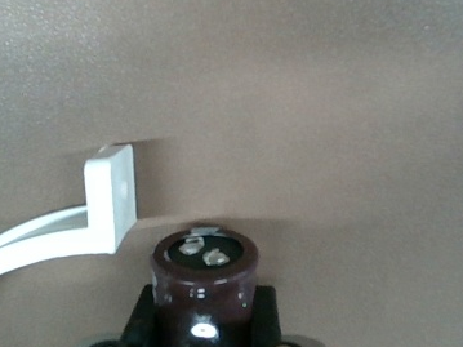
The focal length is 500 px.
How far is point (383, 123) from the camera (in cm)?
15.0
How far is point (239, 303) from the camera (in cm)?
13.3
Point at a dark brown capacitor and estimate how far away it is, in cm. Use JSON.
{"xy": [204, 266], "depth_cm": 13.4}
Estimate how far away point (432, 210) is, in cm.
15.7
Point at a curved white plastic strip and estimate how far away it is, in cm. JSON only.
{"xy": [93, 228], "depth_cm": 13.1}
